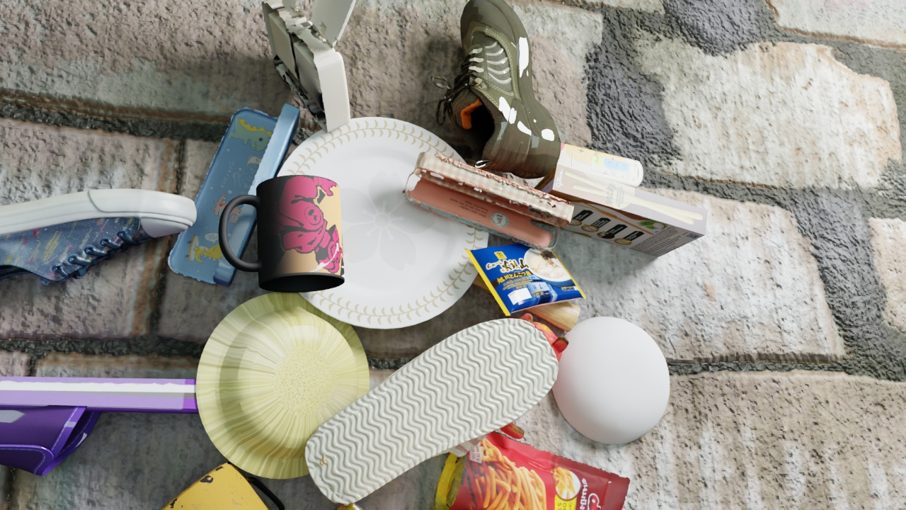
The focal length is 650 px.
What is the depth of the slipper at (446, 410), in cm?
64.6
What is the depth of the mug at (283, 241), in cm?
63.2
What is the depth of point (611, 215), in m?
0.756
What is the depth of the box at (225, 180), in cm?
69.7
